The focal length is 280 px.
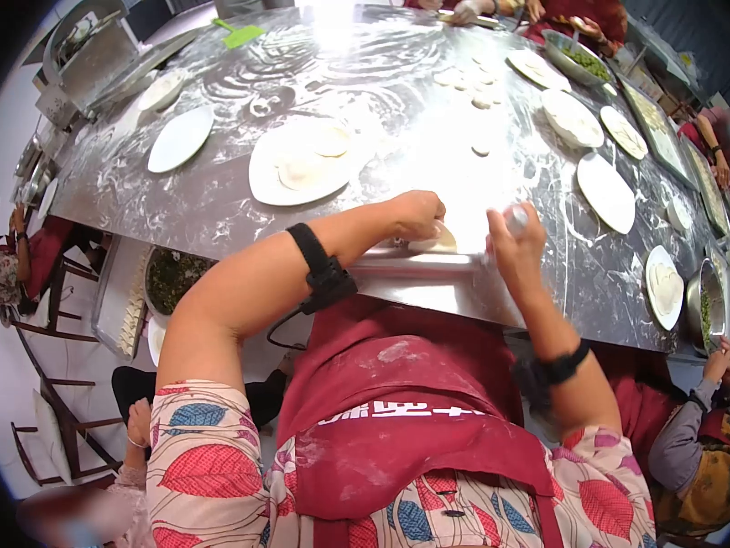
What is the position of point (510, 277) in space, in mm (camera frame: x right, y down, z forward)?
(174, 3, 302)

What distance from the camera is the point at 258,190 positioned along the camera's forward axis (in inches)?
16.66

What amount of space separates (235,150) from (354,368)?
1.461 feet

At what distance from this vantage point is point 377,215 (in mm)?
284

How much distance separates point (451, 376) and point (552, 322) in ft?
0.485

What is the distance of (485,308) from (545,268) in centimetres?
13.2

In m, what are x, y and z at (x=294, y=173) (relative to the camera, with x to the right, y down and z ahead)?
(-0.116, -0.163, 0.426)

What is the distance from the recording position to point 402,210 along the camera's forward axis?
300 mm

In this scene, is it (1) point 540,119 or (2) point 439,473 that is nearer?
(2) point 439,473

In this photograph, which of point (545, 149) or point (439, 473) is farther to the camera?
point (545, 149)

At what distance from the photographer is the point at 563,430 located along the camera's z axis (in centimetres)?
25.2

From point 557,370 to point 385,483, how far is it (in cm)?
25.0

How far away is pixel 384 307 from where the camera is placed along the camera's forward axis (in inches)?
17.33

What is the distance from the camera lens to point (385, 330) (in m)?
0.446

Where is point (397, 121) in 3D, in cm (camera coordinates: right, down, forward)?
(5.7, -28.7, 46.9)

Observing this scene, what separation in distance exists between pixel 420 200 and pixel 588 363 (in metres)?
0.302

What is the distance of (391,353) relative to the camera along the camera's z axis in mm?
379

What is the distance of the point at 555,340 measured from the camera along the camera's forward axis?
0.893 feet

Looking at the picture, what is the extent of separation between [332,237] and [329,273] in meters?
0.036

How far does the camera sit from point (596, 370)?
0.248m
